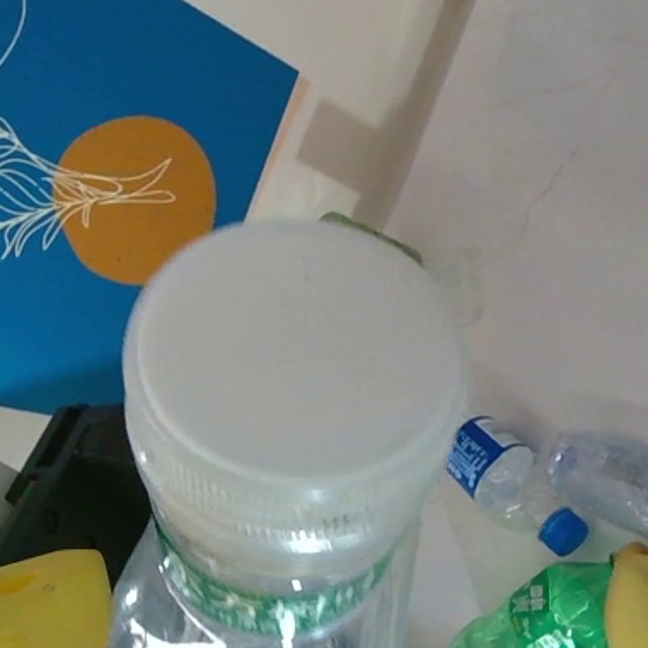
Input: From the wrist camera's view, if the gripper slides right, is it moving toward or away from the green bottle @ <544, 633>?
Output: toward
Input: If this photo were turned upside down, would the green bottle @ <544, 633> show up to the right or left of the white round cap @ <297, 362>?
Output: left
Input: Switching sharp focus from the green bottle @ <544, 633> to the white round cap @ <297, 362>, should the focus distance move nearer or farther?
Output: nearer
